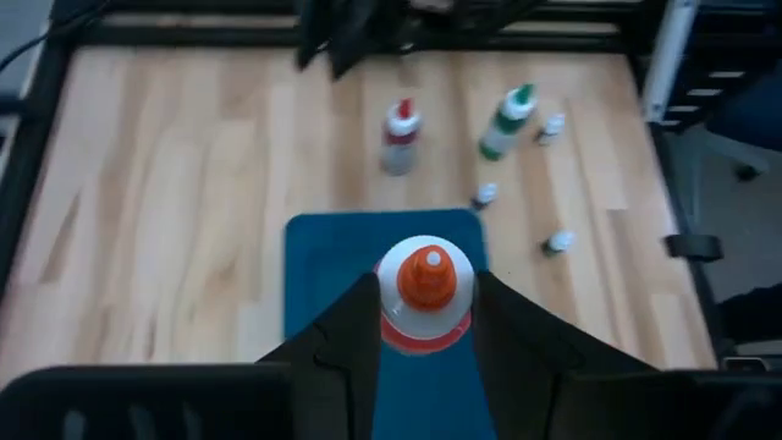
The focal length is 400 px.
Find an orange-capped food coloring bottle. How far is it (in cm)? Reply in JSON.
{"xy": [424, 268], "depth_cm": 9.7}
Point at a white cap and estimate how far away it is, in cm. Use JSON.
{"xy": [560, 242], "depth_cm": 40.9}
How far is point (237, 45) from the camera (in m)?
0.51
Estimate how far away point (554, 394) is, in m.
0.06
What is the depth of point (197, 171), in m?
0.45
